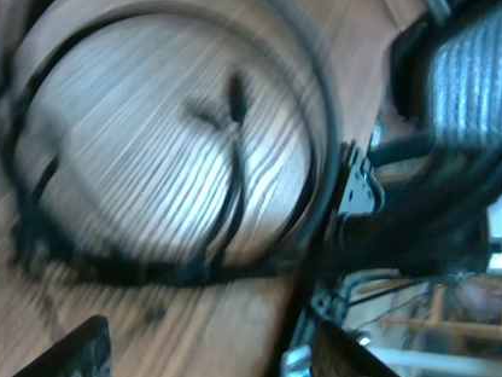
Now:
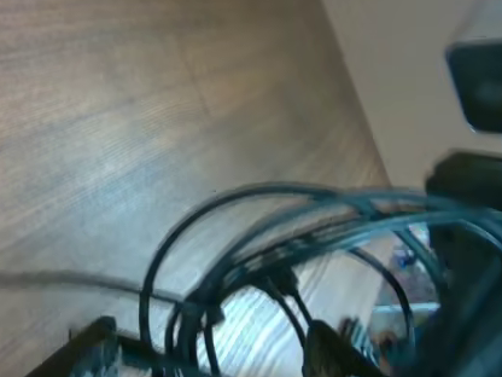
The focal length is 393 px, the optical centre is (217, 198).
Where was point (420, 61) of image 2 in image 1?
out of view
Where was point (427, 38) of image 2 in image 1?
out of view
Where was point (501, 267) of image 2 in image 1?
moved
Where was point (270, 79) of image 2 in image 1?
out of view
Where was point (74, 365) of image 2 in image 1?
on the gripper
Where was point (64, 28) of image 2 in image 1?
out of view
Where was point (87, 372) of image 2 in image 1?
on the gripper
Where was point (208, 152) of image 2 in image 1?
out of view
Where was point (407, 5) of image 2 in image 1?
out of view
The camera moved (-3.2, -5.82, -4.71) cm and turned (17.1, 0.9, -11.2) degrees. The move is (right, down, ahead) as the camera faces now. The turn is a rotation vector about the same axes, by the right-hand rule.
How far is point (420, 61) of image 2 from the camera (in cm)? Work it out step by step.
In image 1: out of view, so can't triangulate
Depth by eye ~ 70.4 cm
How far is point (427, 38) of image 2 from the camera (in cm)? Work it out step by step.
In image 1: out of view, so can't triangulate
Depth by eye ~ 68.1 cm
